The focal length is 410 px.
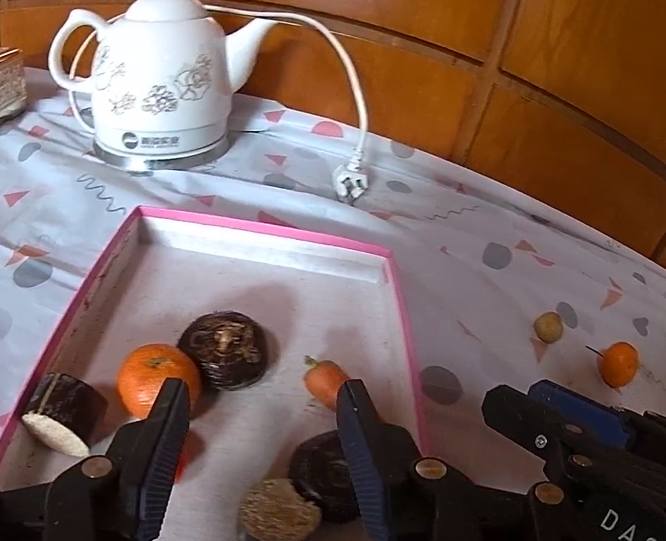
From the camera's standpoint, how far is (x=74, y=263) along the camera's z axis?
0.248m

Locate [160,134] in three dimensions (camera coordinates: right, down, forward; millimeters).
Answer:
(-158, -130, 347)

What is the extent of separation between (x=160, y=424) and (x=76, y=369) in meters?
0.136

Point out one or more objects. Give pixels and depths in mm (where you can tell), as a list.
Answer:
- white electric kettle (161,79): 314 mm
- carrot (324,380): 208 mm
- dark round fruit (226,349): 199 mm
- small tan fruit (548,326): 321 mm
- pink-rimmed tray (401,294)

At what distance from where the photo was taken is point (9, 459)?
123mm

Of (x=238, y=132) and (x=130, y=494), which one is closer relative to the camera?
(x=130, y=494)

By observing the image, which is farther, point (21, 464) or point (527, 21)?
point (527, 21)

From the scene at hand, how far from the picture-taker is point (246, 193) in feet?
1.154

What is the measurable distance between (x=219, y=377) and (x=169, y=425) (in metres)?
0.107

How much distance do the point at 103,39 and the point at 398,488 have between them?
1.378 feet

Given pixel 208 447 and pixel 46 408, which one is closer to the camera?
pixel 46 408

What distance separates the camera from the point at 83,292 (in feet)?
0.654

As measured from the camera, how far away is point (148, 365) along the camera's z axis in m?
0.167

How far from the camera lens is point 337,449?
17.4 centimetres

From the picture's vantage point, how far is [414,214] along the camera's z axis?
0.417 meters

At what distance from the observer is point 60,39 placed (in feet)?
0.995

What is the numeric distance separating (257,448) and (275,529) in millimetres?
54

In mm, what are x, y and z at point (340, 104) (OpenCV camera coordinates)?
(15, -206, 487)
